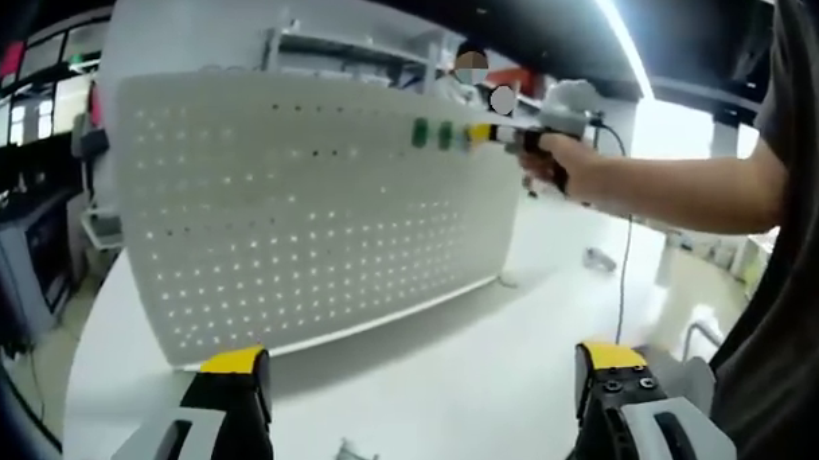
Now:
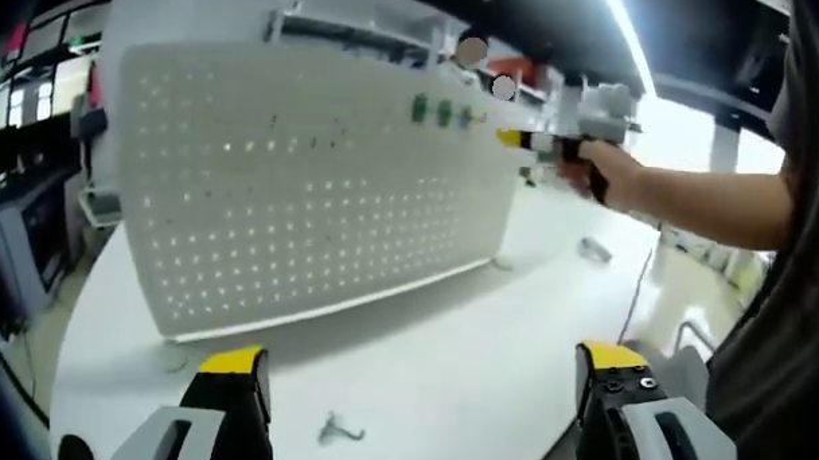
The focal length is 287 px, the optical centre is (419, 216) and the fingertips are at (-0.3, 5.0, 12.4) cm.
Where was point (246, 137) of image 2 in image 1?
[246, 169]
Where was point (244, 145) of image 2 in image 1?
[244, 177]
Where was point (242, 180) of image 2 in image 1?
[244, 212]
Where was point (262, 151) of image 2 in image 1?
[263, 181]
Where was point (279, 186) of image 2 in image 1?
[281, 216]
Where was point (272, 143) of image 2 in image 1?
[272, 173]
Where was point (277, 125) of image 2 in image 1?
[277, 155]
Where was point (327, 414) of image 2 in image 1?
[340, 441]
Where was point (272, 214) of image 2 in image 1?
[276, 245]
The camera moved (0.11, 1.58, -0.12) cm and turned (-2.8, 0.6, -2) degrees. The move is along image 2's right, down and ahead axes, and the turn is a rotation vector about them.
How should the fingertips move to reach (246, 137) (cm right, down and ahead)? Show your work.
In image 1: (246, 169)
Lens distortion: too large to triangulate
Depth ≈ 26.3 cm
Right of the camera ≈ -18.9 cm
Down from the camera ≈ -8.6 cm
From the fingertips = (right, down, depth) − fingertips = (-18.9, -8.6, 26.3) − (-0.3, 5.0, 12.4) = (-18.6, -13.6, 13.9) cm
Between the fingers? no
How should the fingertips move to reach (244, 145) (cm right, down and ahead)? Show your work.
In image 1: (244, 177)
Lens distortion: too large to triangulate
Depth ≈ 26.4 cm
Right of the camera ≈ -19.2 cm
Down from the camera ≈ -7.7 cm
From the fingertips = (right, down, depth) − fingertips = (-19.2, -7.7, 26.4) − (-0.3, 5.0, 12.4) = (-18.9, -12.7, 14.0) cm
Between the fingers? no
